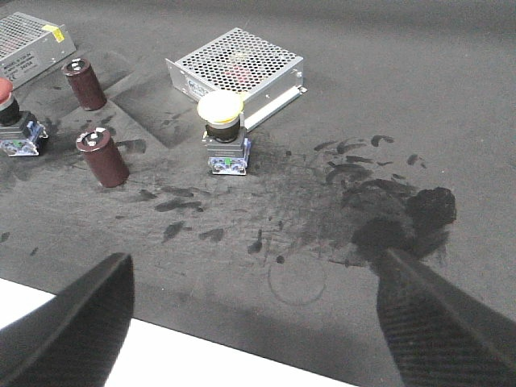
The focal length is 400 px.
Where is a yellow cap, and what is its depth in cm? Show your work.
Position in the image: (219, 106)
Edges: (197, 107), (243, 107)
Span in the image = 243 − 197 = 46 px
Real span ≈ 3.8 cm
Depth = focal length × real span ÷ span in the image = 400 × 3.8 ÷ 46 = 33.0 cm
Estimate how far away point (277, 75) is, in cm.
41.5
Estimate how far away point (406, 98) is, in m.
0.43
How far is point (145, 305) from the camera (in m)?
0.30
